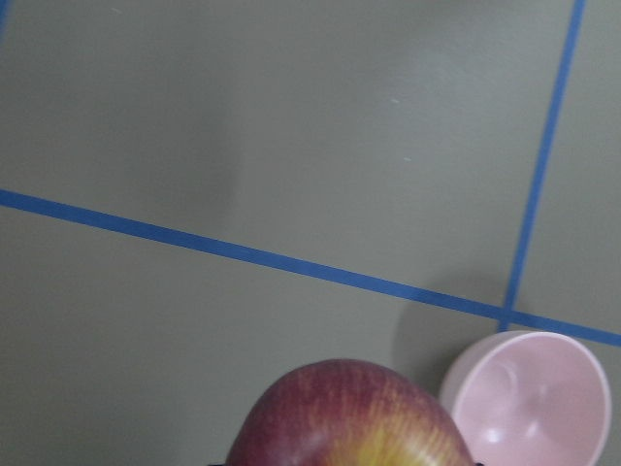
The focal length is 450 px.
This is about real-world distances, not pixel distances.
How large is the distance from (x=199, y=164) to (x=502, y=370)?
266 mm

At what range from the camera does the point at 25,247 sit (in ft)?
0.94

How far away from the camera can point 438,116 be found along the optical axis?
1.095ft

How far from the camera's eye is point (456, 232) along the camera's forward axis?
1.118 ft

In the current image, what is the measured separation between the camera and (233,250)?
30.8cm

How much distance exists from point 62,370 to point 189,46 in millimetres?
228

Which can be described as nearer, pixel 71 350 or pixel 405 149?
pixel 71 350

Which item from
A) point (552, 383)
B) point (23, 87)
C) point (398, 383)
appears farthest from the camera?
point (552, 383)

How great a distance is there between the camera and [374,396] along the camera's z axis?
136 mm

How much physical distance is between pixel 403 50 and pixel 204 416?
0.967 ft

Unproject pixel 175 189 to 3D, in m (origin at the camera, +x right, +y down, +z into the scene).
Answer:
(-0.090, -0.030, 0.301)

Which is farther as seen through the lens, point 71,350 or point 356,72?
point 356,72

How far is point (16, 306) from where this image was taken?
28.6cm

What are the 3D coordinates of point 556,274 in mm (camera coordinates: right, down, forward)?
(196, 31, 359)

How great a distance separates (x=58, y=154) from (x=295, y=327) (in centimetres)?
19.3

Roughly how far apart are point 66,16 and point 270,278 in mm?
213

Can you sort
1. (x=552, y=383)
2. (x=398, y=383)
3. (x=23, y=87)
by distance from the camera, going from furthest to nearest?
(x=552, y=383) → (x=23, y=87) → (x=398, y=383)

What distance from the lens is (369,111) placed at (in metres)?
0.32

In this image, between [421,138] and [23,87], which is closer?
[23,87]

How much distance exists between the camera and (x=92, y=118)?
0.950 feet

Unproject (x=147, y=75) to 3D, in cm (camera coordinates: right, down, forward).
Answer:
(-10.6, -10.4, 29.4)

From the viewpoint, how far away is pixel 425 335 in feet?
1.11
